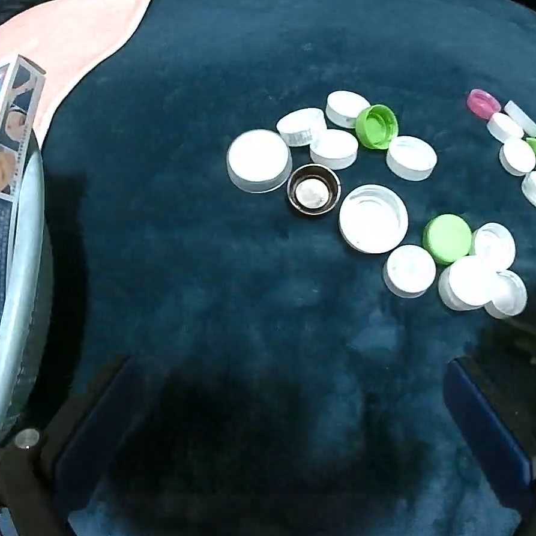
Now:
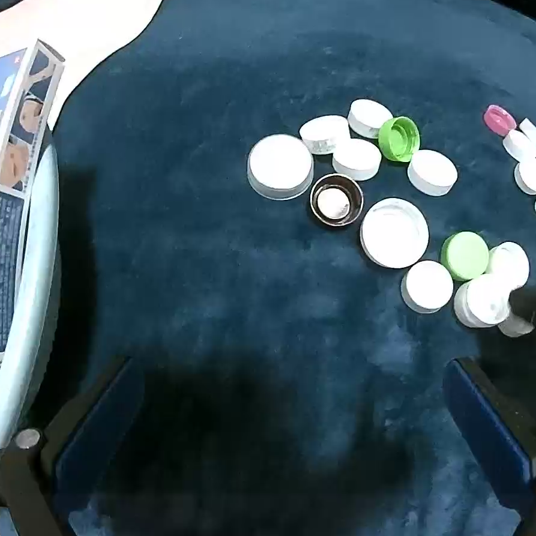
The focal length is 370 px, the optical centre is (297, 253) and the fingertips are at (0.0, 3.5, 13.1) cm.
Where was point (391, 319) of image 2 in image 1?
[373, 304]
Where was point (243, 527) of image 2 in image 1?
[230, 514]
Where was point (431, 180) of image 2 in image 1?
[411, 165]
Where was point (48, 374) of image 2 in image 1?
[43, 367]
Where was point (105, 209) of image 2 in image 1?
[94, 212]
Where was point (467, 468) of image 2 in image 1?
[456, 454]
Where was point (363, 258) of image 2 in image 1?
[341, 245]
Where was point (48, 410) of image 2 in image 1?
[46, 409]
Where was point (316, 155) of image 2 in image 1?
[293, 147]
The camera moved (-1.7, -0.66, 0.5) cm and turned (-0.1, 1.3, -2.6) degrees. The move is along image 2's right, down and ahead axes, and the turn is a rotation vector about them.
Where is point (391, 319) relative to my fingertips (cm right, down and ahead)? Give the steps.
Same point in image 1: (373, 304)
Lens distortion: too large to triangulate
Depth by eye ~ 20.3 cm
Right of the camera ~ 5.4 cm
Down from the camera ~ 3.7 cm
From the fingertips = (right, down, depth) - fingertips = (5.4, 3.7, 20.3) - (0.0, 3.5, 13.1) = (5.4, 0.2, 7.2) cm
Between the fingers? no
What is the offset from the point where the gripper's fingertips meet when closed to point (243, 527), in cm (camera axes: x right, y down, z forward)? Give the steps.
Same point in image 1: (230, 514)
Lens distortion: too large to triangulate
Depth by eye ~ 15.1 cm
Right of the camera ~ -2.8 cm
Down from the camera ~ 14.2 cm
From the fingertips = (right, down, depth) - fingertips = (-2.8, 14.2, 15.1) - (0.0, 3.5, 13.1) = (-2.8, 10.7, 2.0) cm
Between the fingers? no
